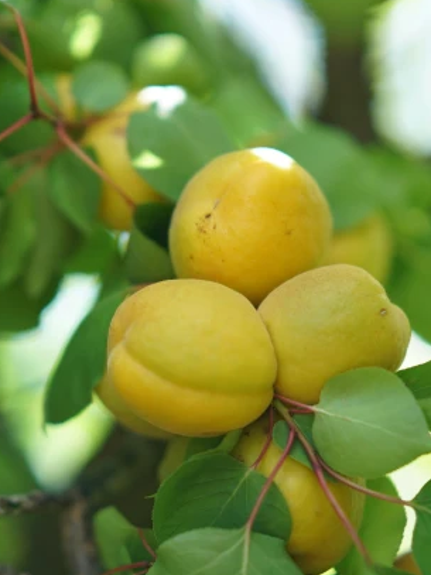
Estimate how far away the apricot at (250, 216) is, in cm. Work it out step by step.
Edge pixels: (169, 230), (333, 230)
Physical size: about 4.1 cm
Size in pixels = 333 - 169 = 164 px
Focal length: about 1640 px
Distance = focal length * physical size / size in pixels = 1640 * 4.1 / 164 = 41.0 cm
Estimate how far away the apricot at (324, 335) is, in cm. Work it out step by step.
Edge pixels: (275, 382), (410, 327)
Physical size: about 3.5 cm
Size in pixels = sqrt((410 - 275)^2 + (382 - 327)^2) = 146 px
Distance = focal length * physical size / size in pixels = 1640 * 3.5 / 146 = 39.3 cm
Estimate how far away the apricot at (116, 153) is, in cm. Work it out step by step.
Edge pixels: (115, 106), (128, 230)
Physical size: about 3.6 cm
Size in pixels = sqrt((128 - 115)^2 + (230 - 106)^2) = 125 px
Distance = focal length * physical size / size in pixels = 1640 * 3.6 / 125 = 47.2 cm
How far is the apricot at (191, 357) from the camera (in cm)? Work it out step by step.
Edge pixels: (106, 359), (277, 360)
Physical size: about 4.0 cm
Size in pixels = sqrt((277 - 106)^2 + (360 - 359)^2) = 171 px
Distance = focal length * physical size / size in pixels = 1640 * 4.0 / 171 = 38.4 cm
